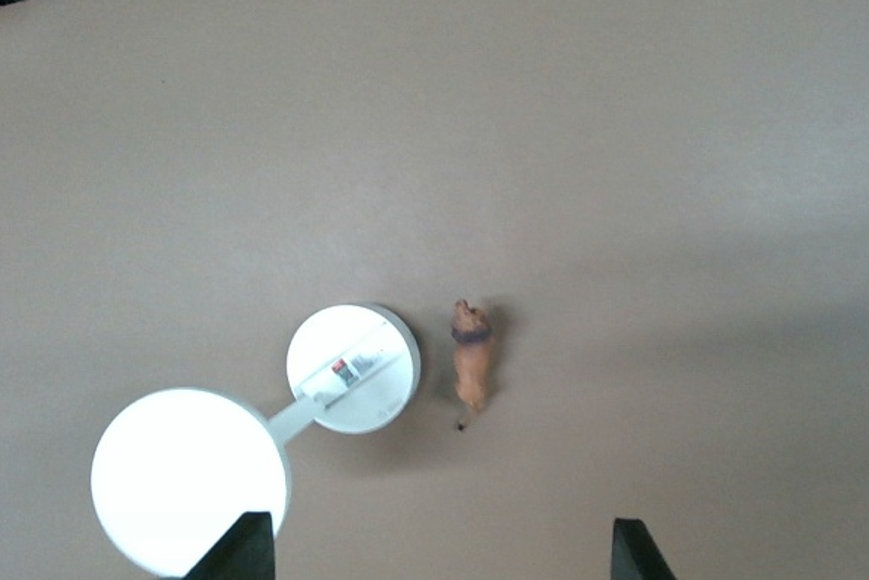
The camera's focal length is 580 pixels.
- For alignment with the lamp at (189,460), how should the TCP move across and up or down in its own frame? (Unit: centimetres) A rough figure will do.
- The gripper should go 16 cm left and 3 cm down.
